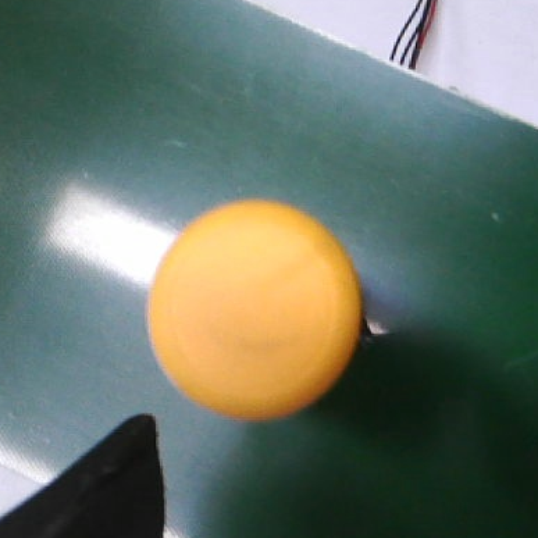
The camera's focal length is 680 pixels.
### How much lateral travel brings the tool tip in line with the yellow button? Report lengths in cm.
1.7 cm to the left

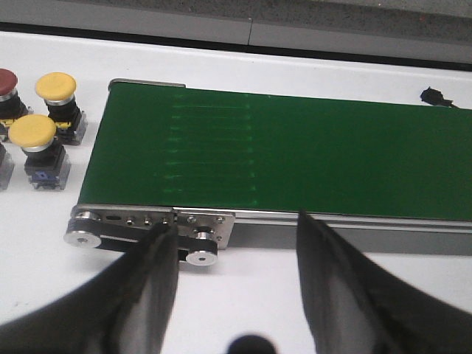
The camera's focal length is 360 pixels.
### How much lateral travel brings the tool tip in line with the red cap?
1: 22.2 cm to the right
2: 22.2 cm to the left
2

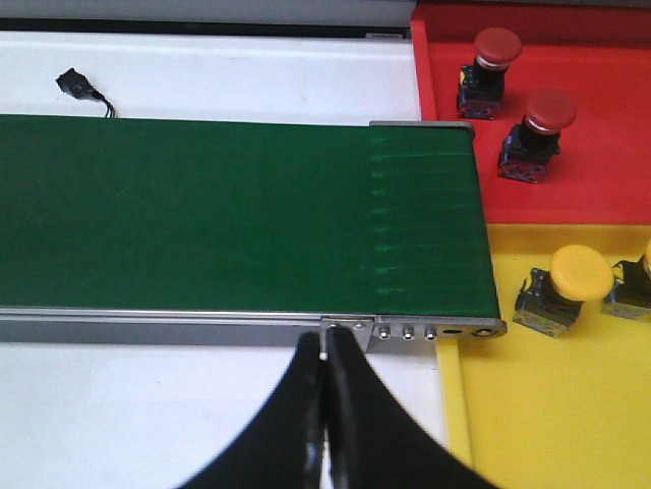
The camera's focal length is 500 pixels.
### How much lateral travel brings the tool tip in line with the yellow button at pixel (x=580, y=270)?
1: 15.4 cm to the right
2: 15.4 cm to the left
1

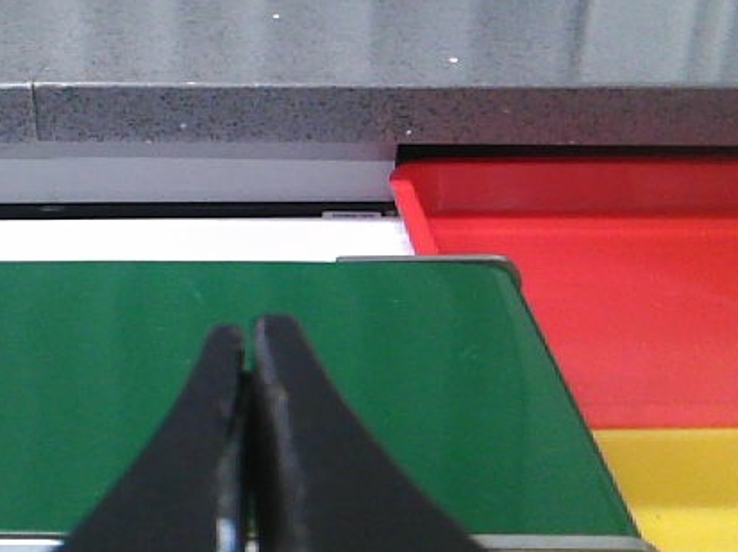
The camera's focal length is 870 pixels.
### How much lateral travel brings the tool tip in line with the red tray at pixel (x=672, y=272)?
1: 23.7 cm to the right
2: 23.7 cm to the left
1

